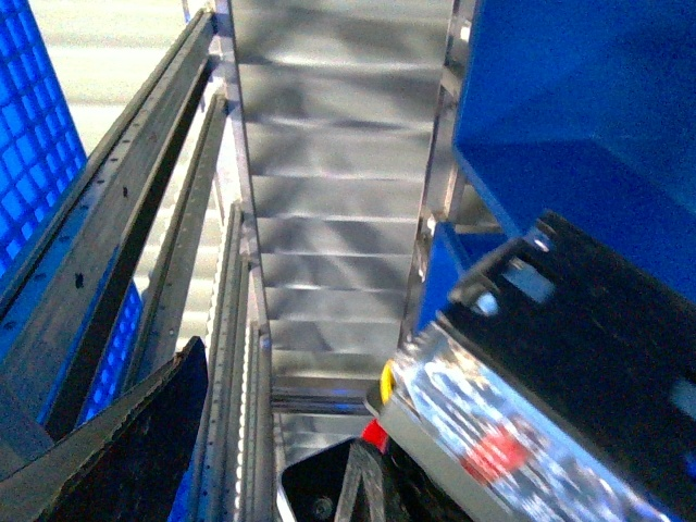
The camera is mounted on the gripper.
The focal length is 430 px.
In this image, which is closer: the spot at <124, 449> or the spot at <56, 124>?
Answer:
the spot at <124, 449>
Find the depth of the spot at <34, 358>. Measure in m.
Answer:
around 0.217 metres
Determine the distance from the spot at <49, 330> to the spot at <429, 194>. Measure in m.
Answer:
around 0.918 metres
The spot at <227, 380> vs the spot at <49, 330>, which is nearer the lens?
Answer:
the spot at <49, 330>
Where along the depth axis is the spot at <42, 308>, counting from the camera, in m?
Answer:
around 0.227 metres
